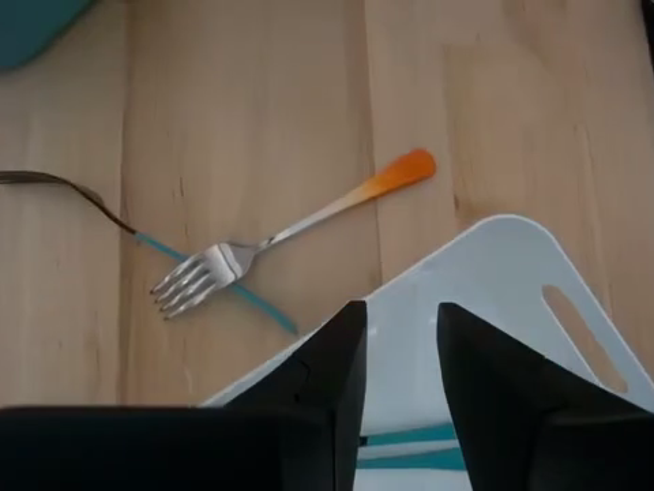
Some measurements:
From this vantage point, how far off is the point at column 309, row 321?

About 24.2 cm

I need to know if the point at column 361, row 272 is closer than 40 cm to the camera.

Yes

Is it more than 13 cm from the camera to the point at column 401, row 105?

Yes

